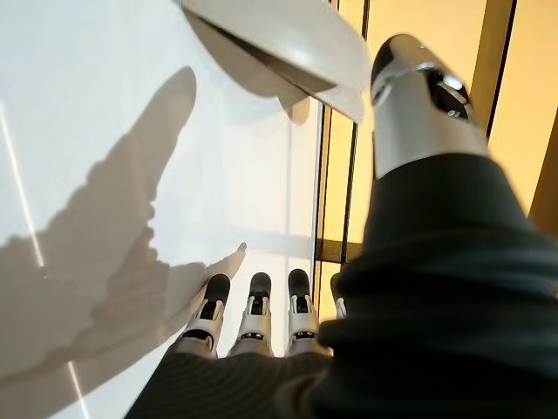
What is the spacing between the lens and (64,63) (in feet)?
0.241

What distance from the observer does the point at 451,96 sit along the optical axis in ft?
0.219

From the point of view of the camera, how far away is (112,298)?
0.097 m

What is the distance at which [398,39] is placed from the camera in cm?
8.1

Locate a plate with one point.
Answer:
(288, 44)

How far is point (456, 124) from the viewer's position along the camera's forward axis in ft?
0.206

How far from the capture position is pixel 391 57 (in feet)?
0.254

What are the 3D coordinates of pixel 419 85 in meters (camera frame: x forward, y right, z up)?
(0.069, 0.037, 0.033)

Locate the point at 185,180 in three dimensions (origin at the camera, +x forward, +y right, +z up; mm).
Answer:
(126, -43, 16)

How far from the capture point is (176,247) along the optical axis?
12.2 cm

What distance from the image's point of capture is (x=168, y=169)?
0.383ft
